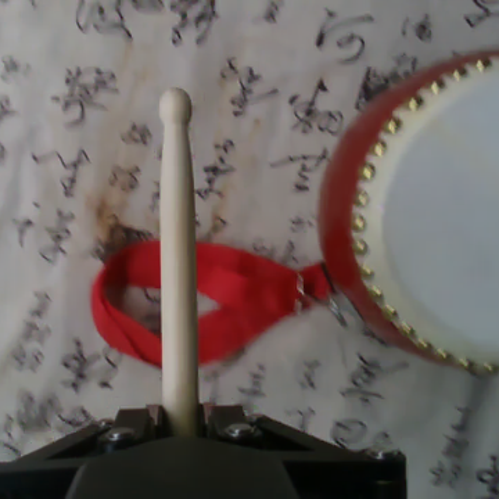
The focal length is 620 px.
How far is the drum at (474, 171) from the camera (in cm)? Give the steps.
Actual size ≈ 16.0 cm
Opposite edges: (474, 54), (474, 369)
Size in pixels = 369 − 54 = 315 px
Depth = focal length × actual size ÷ size in pixels = 620 × 16.0 ÷ 315 = 31.5 cm
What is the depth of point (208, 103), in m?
0.43
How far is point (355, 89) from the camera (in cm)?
41.9
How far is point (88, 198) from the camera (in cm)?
43.6
